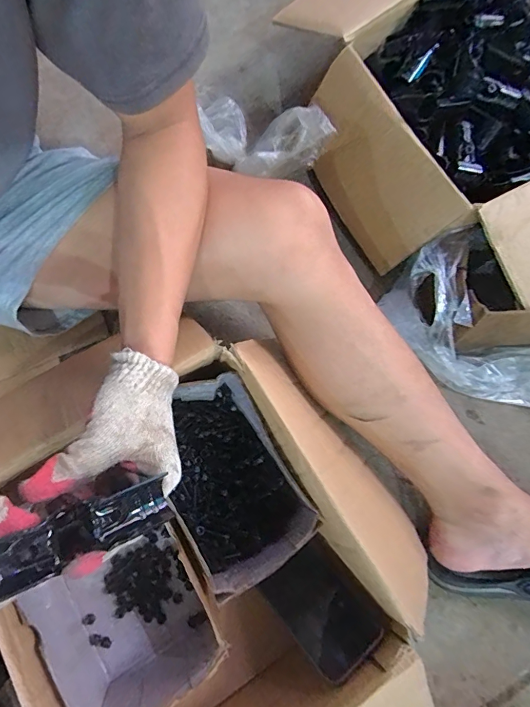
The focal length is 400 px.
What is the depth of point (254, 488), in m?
0.386
